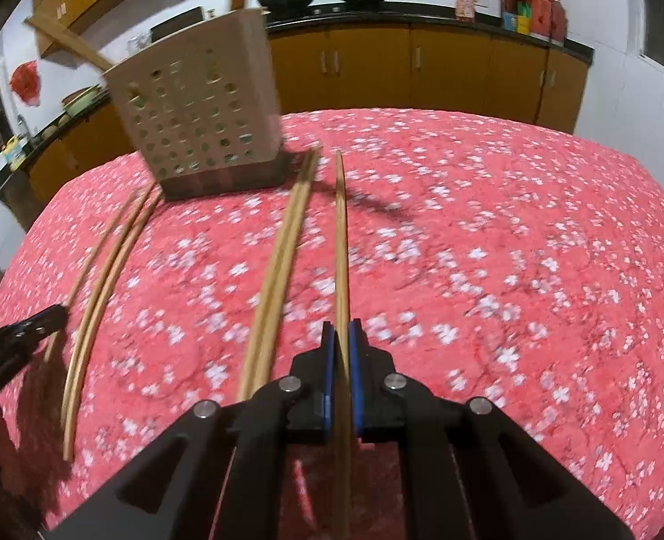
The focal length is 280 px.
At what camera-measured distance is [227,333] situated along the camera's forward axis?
0.138m

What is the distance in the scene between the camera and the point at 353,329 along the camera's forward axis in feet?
0.369

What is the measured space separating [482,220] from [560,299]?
3.04 inches

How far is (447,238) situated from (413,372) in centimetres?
8.9

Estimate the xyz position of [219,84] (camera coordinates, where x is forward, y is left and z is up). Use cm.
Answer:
(14.4, 7.7, 12.4)

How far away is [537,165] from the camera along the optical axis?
0.214 metres

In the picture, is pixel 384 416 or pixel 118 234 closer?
pixel 384 416

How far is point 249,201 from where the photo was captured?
0.207 metres

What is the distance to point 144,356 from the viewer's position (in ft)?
0.432

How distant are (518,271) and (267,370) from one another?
0.495ft

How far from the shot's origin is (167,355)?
0.431ft

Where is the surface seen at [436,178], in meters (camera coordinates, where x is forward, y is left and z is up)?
(0.203, -0.084, 0.074)

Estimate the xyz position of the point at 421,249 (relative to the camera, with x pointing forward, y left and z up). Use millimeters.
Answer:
(159, -53, 12)

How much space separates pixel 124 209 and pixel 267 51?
8.65 inches

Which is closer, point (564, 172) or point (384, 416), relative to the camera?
point (384, 416)

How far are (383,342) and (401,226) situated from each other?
81 millimetres

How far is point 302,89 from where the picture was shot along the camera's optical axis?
109.9 centimetres

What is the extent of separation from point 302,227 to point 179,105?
13.3 cm

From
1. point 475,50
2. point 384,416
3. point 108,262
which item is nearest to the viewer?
point 384,416

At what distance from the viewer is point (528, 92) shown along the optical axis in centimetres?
98.1

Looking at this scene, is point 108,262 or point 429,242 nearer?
point 429,242

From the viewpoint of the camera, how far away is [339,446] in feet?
0.317

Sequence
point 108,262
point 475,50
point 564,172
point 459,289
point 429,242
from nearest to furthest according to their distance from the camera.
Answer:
point 459,289
point 429,242
point 108,262
point 564,172
point 475,50
